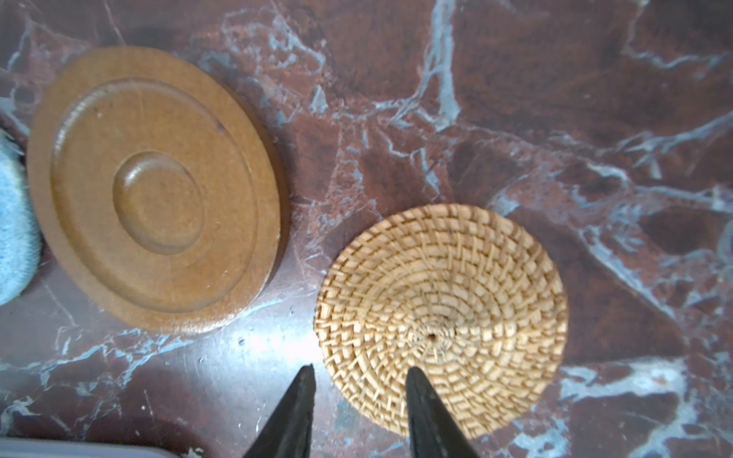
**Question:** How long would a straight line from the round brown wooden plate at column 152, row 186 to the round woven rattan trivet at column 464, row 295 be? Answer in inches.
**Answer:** About 5.4 in apart.

